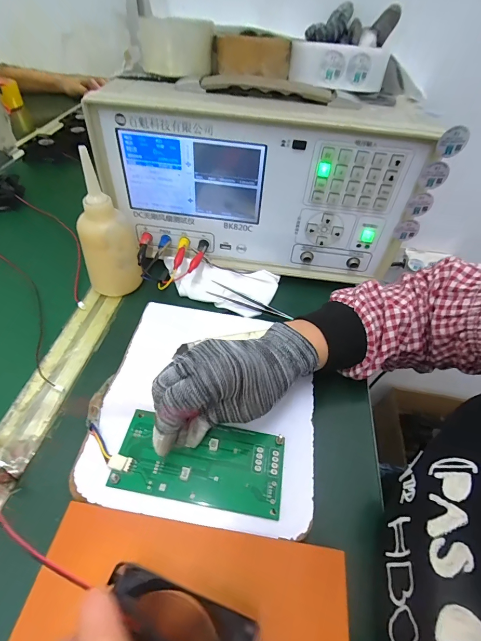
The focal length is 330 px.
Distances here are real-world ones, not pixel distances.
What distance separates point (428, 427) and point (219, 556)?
0.881 meters

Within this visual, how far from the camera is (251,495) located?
26.1 cm

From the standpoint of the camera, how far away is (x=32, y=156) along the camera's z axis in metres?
0.663

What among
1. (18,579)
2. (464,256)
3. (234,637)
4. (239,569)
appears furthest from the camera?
(464,256)

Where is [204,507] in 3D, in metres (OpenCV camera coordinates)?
(-0.028, 0.143, 0.255)

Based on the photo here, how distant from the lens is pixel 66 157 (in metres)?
0.673

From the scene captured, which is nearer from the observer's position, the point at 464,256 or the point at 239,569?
the point at 239,569

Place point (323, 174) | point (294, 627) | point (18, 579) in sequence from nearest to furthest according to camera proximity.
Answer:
point (294, 627) < point (18, 579) < point (323, 174)

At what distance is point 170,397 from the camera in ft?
0.778

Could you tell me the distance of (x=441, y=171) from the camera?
323mm

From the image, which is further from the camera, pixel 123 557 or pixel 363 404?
pixel 363 404

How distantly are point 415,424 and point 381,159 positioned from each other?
0.829 metres

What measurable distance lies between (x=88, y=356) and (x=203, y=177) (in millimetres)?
234

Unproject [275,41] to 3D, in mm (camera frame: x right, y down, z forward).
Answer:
(37, -291, 348)

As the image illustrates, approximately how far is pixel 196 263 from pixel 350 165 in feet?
0.644

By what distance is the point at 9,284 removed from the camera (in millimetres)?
496

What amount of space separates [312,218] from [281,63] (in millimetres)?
172

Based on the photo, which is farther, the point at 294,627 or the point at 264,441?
the point at 264,441

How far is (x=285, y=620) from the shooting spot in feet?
0.662

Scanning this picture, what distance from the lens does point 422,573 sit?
192 millimetres

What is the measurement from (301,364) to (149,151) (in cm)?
27.6

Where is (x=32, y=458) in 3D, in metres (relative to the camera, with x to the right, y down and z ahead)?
(-0.177, 0.118, 0.285)

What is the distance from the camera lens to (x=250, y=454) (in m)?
0.282
